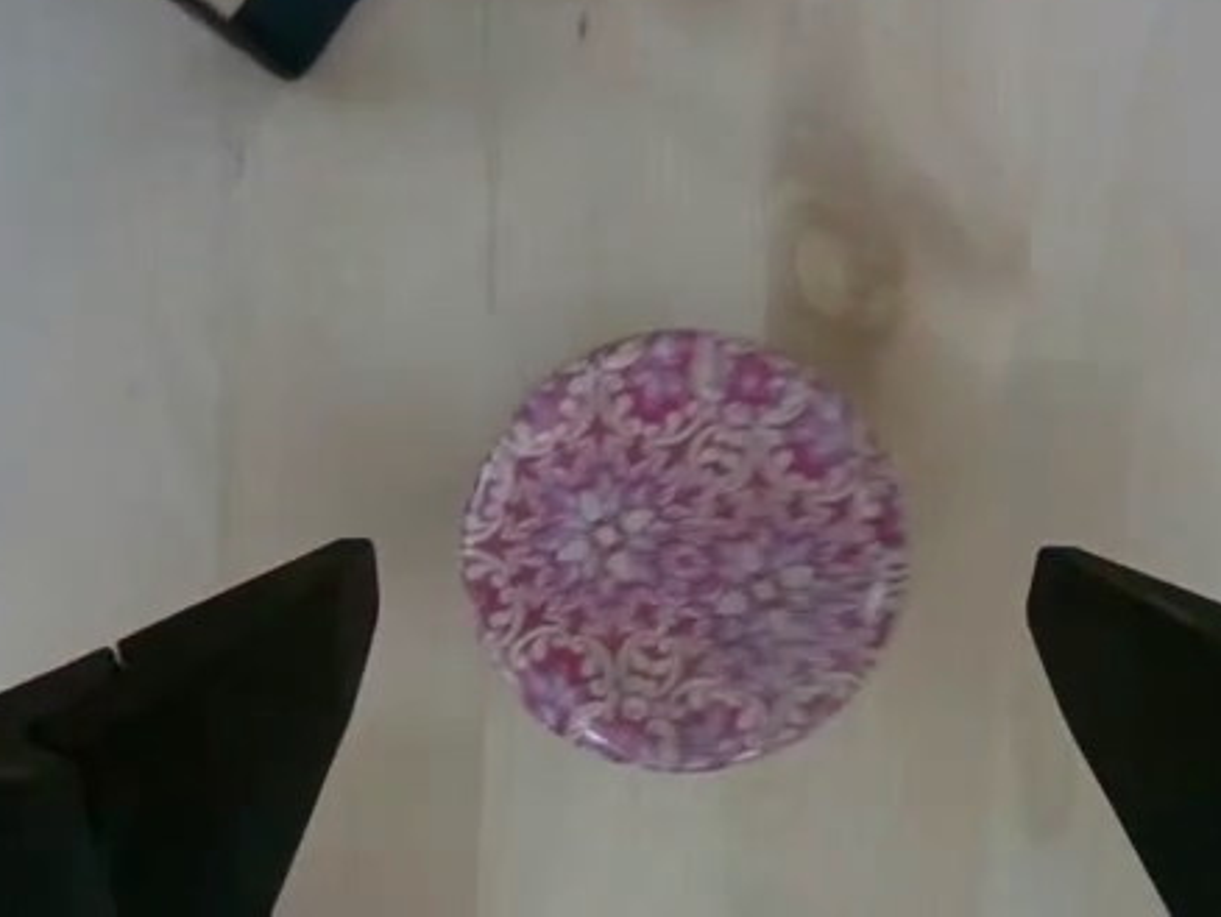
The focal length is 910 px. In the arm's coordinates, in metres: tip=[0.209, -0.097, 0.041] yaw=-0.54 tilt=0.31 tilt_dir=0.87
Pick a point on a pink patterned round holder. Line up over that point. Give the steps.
Pink patterned round holder: at (687, 553)
Spot straight below the gripper: (685, 561)
Gap right in the picture ≈ 0.001 m
Gap up in the picture ≈ 0.001 m
Picture right, in the arm's axes = (cos(yaw), sin(yaw)) = (cos(-0.54), sin(-0.54)) = (0.858, -0.514)
Picture up, in the arm's axes = (-sin(yaw), cos(yaw)) = (0.514, 0.858)
Move = gap right * picture right + gap up * picture up = 0.001 * (0.858, -0.514) + 0.001 * (0.514, 0.858) = (0.001, 0.000) m
New position = tip + move = (0.209, -0.097) + (0.001, 0.000) = (0.210, -0.097) m
Length of the move = sqrt(0.001^2 + 0.000^2) = 0.001 m
Already lined up (within 0.02 m)? 0.001 < 0.02, so yes
